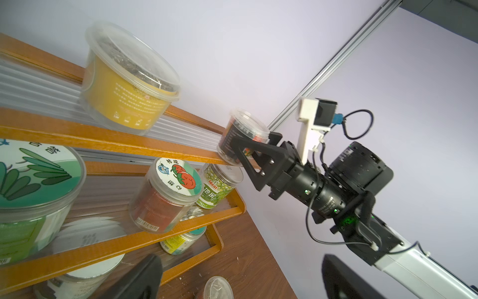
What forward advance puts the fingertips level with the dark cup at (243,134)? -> ~6.6 in
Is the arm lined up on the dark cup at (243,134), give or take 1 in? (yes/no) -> yes
